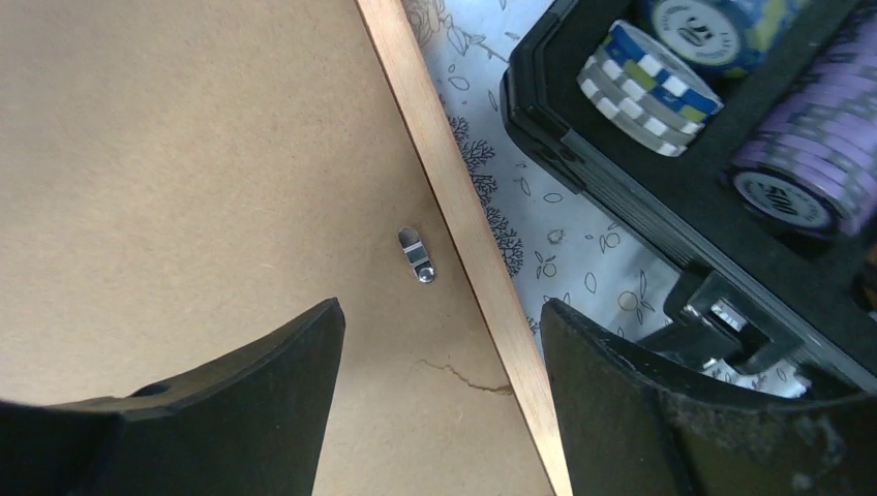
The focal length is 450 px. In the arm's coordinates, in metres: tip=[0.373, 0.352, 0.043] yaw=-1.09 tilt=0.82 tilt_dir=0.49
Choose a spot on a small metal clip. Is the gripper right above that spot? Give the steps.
Small metal clip: at (410, 238)
Going straight down, the gripper lands at: (442, 292)
Error right in the picture ≈ -0.012 m
Error up in the picture ≈ 0.022 m
Picture right, in the arm's axes = (cos(yaw), sin(yaw)) = (cos(-1.09), sin(-1.09)) = (0.462, -0.887)
Picture up, in the arm's axes = (-sin(yaw), cos(yaw)) = (0.887, 0.462)
Move = error right · picture right + error up · picture up = -0.012 · (0.462, -0.887) + 0.022 · (0.887, 0.462) = (0.014, 0.021) m
Goal = tip + move = (0.373, 0.352) + (0.014, 0.021) = (0.387, 0.373) m
Length of the move = √(0.014² + 0.021²) = 0.025 m
Lined up (within 0.02 m)? 0.025 ≥ 0.02, so no
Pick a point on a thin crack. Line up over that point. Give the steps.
Thin crack: at (449, 367)
Going straight down, the gripper lands at: (442, 292)
Error right in the picture ≈ 0.003 m
Error up in the picture ≈ -0.032 m
Picture right, in the arm's axes = (cos(yaw), sin(yaw)) = (cos(-1.09), sin(-1.09)) = (0.462, -0.887)
Picture up, in the arm's axes = (-sin(yaw), cos(yaw)) = (0.887, 0.462)
Move = error right · picture right + error up · picture up = 0.003 · (0.462, -0.887) + (-0.032) · (0.887, 0.462) = (-0.027, -0.017) m
Goal = tip + move = (0.373, 0.352) + (-0.027, -0.017) = (0.346, 0.335) m
Length of the move = √((-0.027)² + (-0.017)²) = 0.032 m
Already lined up (within 0.02 m)? 0.032 ≥ 0.02, so no
